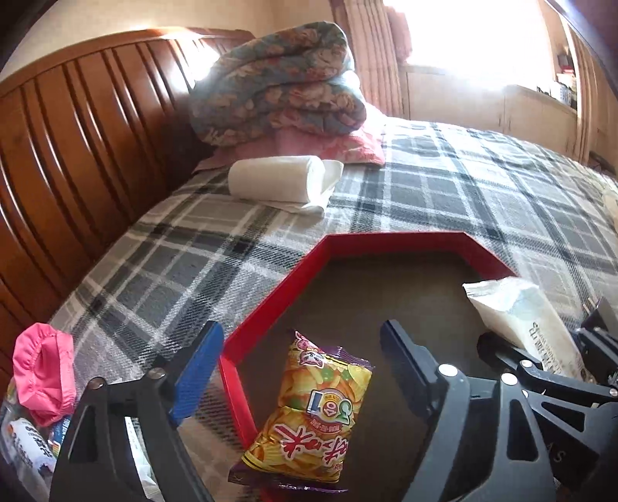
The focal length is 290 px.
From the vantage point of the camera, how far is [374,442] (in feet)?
0.492

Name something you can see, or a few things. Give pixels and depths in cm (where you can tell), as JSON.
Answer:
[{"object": "chip bag", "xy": [312, 412], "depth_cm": 13.6}, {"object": "plaid bed", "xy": [443, 185], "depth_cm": 35.0}, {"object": "pink cloth", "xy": [44, 371]}, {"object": "red tray", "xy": [270, 305], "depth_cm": 22.2}, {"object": "paper roll", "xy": [278, 182], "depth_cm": 35.1}]

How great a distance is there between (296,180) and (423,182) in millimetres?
174

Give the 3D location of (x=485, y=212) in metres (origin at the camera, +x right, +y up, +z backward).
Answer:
(0.212, 0.057, -0.298)

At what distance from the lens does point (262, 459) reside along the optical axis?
0.120 metres

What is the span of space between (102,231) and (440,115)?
168.9cm

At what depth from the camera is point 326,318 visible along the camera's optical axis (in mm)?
225

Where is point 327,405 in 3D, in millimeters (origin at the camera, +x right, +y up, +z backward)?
(8, -80, -141)

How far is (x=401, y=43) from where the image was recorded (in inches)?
43.65

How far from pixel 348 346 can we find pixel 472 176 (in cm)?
32.2

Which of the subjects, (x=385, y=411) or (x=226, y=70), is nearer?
(x=385, y=411)

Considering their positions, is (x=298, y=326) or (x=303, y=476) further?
(x=298, y=326)

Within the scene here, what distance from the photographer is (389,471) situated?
133mm

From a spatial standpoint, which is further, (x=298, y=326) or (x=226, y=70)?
(x=226, y=70)

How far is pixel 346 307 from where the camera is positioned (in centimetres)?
22.9

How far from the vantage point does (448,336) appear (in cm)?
19.6

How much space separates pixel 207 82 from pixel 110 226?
35.0cm

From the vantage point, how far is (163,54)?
1.587 ft
